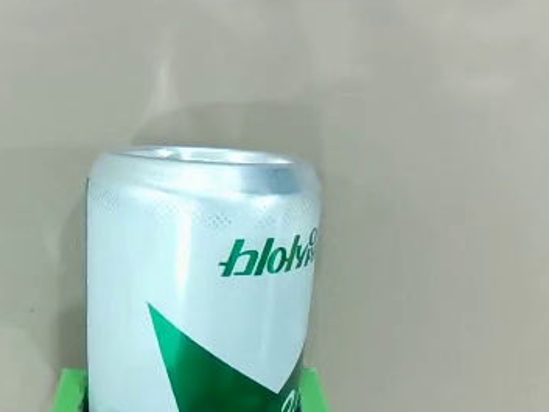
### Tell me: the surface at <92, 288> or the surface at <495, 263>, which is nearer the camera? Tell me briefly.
Closer: the surface at <92, 288>

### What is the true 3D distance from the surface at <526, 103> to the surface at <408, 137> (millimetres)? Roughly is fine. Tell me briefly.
approx 46 millimeters

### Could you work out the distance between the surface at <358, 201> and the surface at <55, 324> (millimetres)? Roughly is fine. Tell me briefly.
Around 93 millimeters, point to point.

